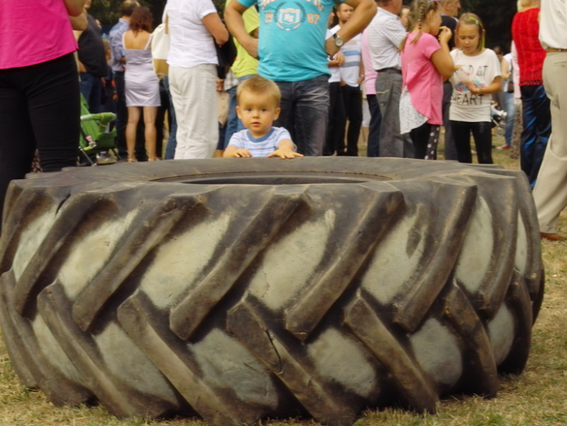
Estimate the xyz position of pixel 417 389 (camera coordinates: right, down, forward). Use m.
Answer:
(0.36, 0.47, 2.23)

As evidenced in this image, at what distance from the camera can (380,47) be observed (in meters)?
7.51

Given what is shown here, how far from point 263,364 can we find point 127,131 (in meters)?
8.03

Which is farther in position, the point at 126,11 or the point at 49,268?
the point at 126,11

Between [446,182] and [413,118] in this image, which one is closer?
[446,182]

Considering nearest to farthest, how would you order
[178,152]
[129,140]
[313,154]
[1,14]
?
[1,14]
[313,154]
[178,152]
[129,140]

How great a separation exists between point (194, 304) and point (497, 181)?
0.99 metres

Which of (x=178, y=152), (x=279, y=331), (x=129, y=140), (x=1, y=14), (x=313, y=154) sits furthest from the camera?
(x=129, y=140)

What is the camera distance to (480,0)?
3036 cm

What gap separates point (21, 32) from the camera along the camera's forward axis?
3857 millimetres

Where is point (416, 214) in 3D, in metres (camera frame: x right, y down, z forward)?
(0.35, 0.00, 2.21)

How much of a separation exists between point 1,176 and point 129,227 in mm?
2242

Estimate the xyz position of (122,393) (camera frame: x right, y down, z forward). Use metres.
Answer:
(-0.44, 0.49, 2.25)

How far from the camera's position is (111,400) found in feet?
7.44

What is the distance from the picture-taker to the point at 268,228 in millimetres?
2093

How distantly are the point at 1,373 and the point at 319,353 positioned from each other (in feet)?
4.33

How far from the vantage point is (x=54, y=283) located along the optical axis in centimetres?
228

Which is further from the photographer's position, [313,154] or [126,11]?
[126,11]

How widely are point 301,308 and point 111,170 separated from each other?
3.64 feet

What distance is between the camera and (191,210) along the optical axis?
214cm

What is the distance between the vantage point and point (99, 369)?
2.24 meters

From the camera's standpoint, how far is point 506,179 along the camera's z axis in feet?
8.10

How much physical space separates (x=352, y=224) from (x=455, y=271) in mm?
339
